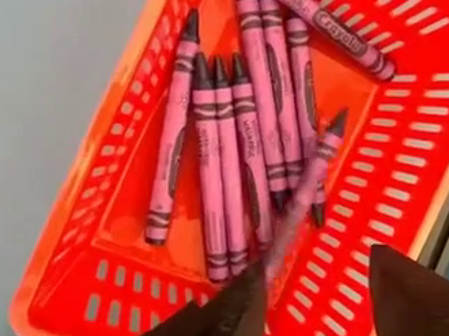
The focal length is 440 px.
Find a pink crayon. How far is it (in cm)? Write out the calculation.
Position in the image: (203, 89)
Opposite edges: (201, 52), (217, 281)
Span in the image = √((217 - 201)² + (281 - 52)²) = 230 px
Real span ≈ 9.2 cm
Distance = focal length · real span / span in the image = 440 · 9.2 / 230 = 17.6 cm
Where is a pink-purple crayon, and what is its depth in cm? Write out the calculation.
Position in the image: (188, 46)
Opposite edges: (154, 243), (193, 10)
Span in the image = √((193 - 154)² + (243 - 10)²) = 236 px
Real span ≈ 8.9 cm
Distance = focal length · real span / span in the image = 440 · 8.9 / 236 = 16.6 cm
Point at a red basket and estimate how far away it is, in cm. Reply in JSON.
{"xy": [106, 284], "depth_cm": 15.4}
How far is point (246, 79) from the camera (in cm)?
17.3
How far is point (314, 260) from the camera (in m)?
0.19
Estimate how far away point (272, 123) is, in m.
0.18
